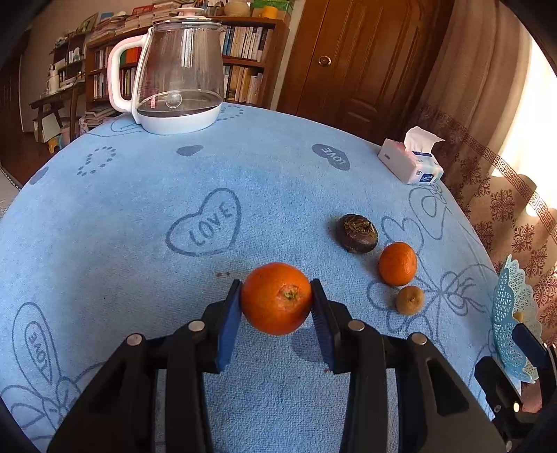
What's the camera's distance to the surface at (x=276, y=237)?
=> 18.3 centimetres
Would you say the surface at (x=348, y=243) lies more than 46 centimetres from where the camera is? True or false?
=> false
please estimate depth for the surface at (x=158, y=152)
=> 22.8 centimetres
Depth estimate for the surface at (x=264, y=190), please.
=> 22.0 centimetres
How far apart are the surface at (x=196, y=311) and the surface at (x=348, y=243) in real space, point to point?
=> 13.8 centimetres
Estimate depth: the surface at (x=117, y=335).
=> 9.7 centimetres
